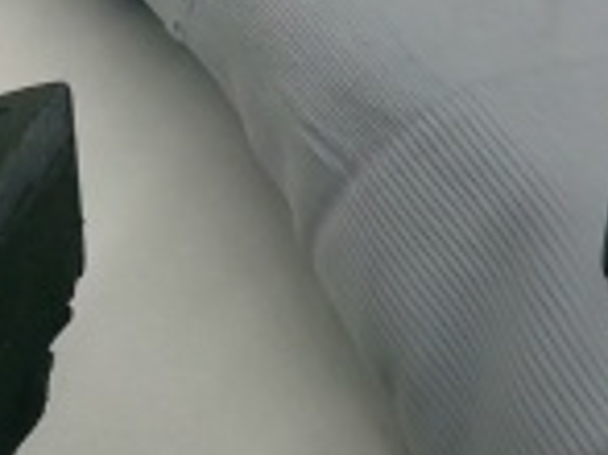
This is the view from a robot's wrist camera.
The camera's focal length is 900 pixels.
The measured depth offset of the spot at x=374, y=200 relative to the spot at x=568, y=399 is one inch.
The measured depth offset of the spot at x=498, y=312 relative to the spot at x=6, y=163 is two inches.
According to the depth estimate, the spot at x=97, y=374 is seven inches from the camera.
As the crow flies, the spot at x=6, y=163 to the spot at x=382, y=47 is four inches.
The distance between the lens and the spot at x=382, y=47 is seven inches.
